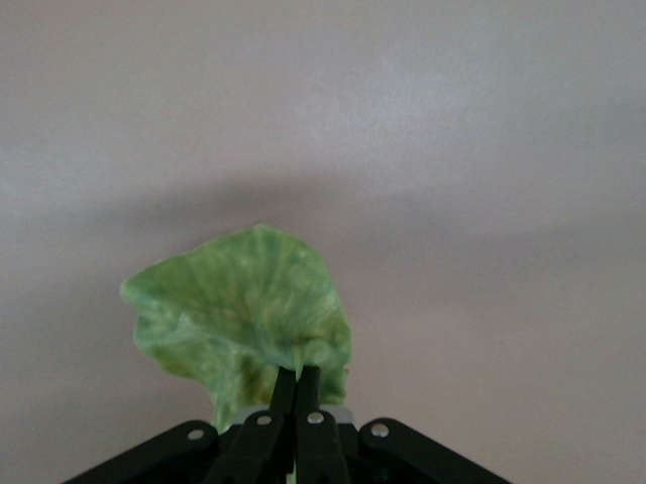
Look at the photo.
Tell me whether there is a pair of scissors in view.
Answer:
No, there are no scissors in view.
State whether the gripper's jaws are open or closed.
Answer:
Closed, or nearly so
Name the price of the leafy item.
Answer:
Can't tell from the photo
Between the lettuce @ <242, 301> and the spot at pixel <448, 325>, which is further from where the shot was taken?
Answer:
spot at pixel <448, 325>
